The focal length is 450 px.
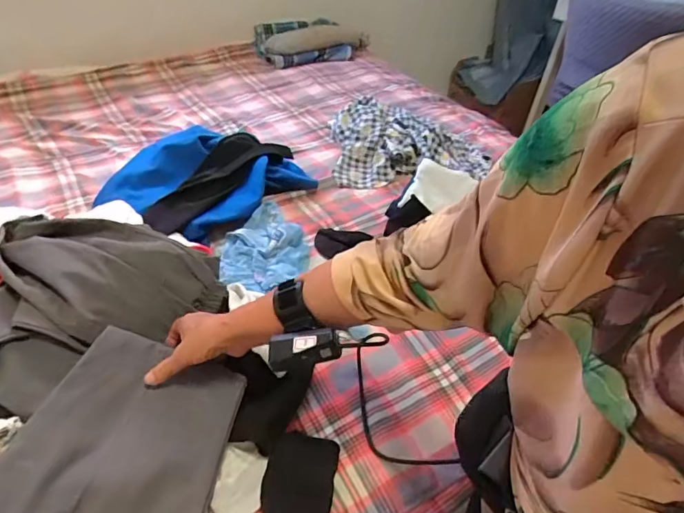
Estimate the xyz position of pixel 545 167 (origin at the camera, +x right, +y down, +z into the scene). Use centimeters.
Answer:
(10.9, -4.8, 24.3)

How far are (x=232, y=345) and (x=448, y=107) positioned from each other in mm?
1042

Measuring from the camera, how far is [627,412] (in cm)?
21.5

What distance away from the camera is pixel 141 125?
1154 mm

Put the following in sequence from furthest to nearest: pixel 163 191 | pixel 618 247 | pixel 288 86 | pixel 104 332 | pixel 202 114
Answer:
pixel 288 86 → pixel 202 114 → pixel 163 191 → pixel 104 332 → pixel 618 247

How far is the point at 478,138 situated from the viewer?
1.132 meters

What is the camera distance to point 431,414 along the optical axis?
59.0cm

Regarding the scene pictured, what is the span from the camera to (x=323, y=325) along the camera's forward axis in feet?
1.517

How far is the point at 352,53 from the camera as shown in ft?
5.055

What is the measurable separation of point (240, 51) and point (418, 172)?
3.223 ft

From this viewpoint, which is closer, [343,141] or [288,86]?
[343,141]

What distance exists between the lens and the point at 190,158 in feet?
3.008

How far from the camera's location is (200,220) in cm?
77.7

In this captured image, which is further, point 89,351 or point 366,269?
point 89,351

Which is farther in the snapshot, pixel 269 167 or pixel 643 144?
pixel 269 167

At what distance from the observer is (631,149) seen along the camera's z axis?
7.83 inches

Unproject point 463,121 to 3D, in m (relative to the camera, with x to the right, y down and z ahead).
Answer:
(0.320, -0.356, 1.191)

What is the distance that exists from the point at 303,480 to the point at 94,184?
0.773 metres

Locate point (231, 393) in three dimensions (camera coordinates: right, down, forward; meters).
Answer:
(-0.130, 0.161, 0.531)

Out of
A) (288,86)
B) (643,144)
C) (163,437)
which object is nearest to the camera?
(643,144)

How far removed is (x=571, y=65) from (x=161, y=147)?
1.116 meters

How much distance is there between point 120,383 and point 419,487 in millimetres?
365

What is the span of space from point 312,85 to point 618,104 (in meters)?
1.236
